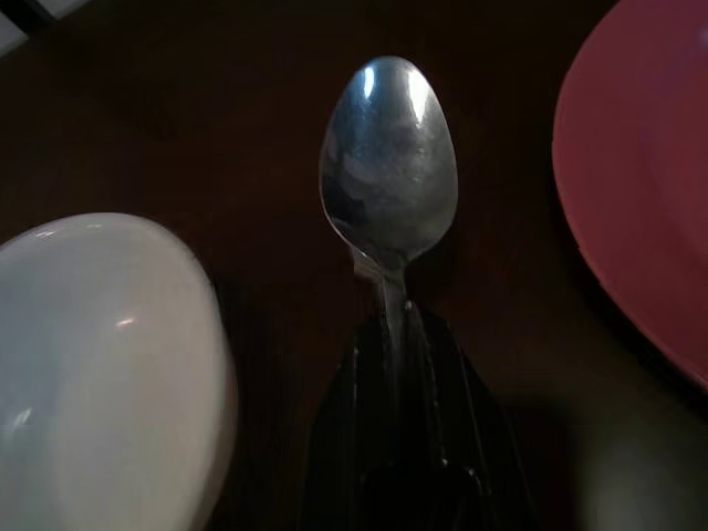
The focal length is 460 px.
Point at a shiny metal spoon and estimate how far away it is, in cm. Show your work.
Location: (387, 159)
Edge pixels: (340, 234), (452, 220)
Size in pixels = √((452 - 340)² + (234 - 220)²) = 113 px
True size ≈ 3.0 cm
Depth = focal length · true size / size in pixels = 460 · 3.0 / 113 = 12.2 cm
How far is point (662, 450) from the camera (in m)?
0.114
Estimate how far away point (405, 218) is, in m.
0.118
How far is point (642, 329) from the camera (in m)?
0.110
